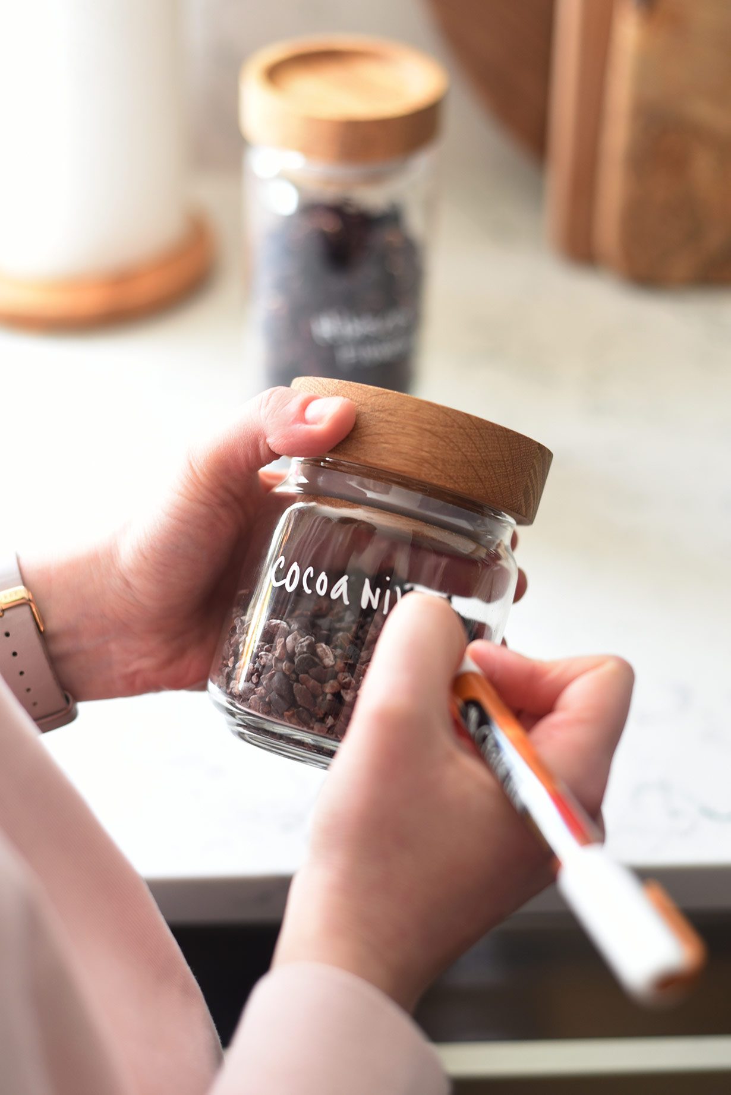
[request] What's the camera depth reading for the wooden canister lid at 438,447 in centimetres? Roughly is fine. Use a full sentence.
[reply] From the lens, the wooden canister lid at 438,447 is about 55 centimetres away.
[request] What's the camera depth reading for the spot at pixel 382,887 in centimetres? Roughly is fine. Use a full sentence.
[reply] From the lens, the spot at pixel 382,887 is about 47 centimetres away.
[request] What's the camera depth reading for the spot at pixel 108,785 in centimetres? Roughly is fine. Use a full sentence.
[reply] From the lens, the spot at pixel 108,785 is about 65 centimetres away.
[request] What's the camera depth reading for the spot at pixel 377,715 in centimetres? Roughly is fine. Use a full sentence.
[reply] From the lens, the spot at pixel 377,715 is about 48 centimetres away.
